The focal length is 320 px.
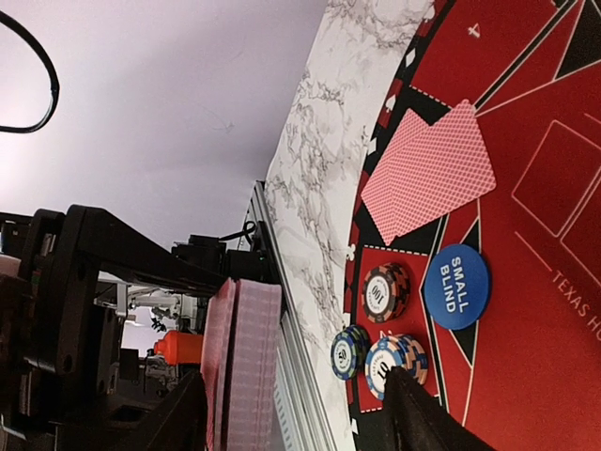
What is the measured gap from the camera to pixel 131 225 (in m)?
0.69

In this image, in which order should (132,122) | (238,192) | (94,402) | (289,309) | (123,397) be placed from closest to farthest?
(94,402)
(123,397)
(289,309)
(132,122)
(238,192)

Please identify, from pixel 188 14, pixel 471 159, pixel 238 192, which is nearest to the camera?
pixel 471 159

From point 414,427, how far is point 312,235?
30.5 centimetres

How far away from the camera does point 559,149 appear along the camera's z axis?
11.4 centimetres

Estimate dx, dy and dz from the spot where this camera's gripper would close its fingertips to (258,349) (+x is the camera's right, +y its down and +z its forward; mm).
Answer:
(-12, -13, 1)

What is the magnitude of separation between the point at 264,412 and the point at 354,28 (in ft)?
1.26

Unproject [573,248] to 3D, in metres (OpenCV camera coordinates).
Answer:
(0.122, 0.011, 0.104)

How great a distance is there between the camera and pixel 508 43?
0.14 meters

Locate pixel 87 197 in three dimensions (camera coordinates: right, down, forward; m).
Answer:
(-0.452, -0.056, 0.617)

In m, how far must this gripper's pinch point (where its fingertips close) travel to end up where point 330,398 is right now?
0.22

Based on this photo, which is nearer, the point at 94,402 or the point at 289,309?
the point at 94,402

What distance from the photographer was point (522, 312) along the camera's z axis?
4.88 inches

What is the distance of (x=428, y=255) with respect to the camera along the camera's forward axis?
0.19 meters

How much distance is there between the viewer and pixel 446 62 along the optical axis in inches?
7.44

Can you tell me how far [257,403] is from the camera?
0.09 m

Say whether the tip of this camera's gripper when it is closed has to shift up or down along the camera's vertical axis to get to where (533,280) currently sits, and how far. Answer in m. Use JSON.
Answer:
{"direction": "up", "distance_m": 0.025}

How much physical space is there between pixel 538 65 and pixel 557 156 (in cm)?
5.2

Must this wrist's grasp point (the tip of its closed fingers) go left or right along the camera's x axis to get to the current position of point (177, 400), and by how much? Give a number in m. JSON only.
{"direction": "left", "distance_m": 0.031}

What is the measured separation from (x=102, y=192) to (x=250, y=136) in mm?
344

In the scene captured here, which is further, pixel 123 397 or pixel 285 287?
pixel 285 287

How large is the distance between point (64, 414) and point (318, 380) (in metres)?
0.26

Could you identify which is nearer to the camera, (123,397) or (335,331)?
(123,397)

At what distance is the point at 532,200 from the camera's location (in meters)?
0.13

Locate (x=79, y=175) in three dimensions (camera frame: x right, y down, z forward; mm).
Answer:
(-449, -101, 577)

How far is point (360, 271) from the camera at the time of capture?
0.26 metres

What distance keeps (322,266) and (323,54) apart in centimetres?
29.1
